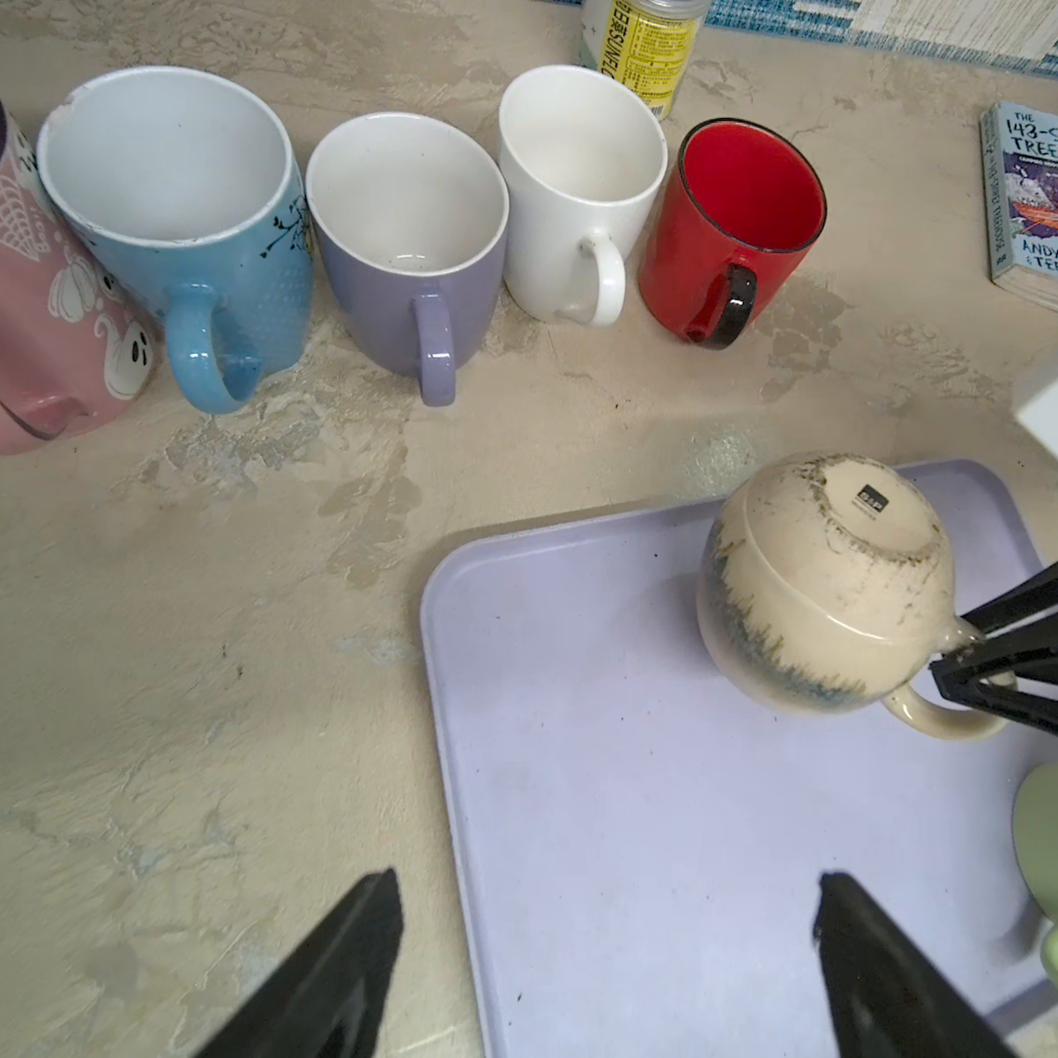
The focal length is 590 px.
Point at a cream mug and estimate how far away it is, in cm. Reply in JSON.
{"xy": [828, 619], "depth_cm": 21.2}
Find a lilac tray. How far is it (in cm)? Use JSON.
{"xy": [657, 809], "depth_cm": 28.2}
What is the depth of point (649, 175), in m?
0.30
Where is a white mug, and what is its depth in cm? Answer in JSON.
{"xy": [581, 134], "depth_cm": 31.3}
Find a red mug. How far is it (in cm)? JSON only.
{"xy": [733, 196], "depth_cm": 37.2}
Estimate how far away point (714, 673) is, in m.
0.31
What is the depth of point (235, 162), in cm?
25.6
